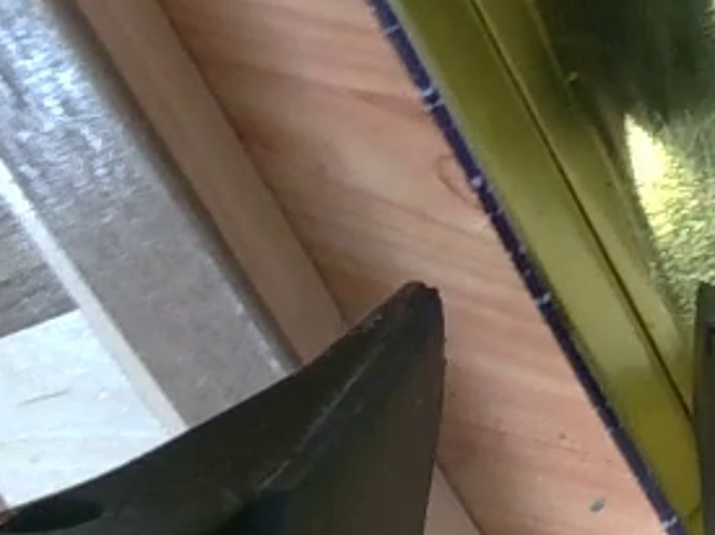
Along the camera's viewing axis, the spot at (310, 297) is 19 centimetres out.
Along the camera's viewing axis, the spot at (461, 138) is 13 centimetres out.
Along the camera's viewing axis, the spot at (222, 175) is 18 centimetres out.
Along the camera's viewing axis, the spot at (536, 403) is 21 centimetres out.
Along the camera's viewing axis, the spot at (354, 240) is 20 centimetres out.
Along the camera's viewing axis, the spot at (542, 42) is 17 centimetres out.
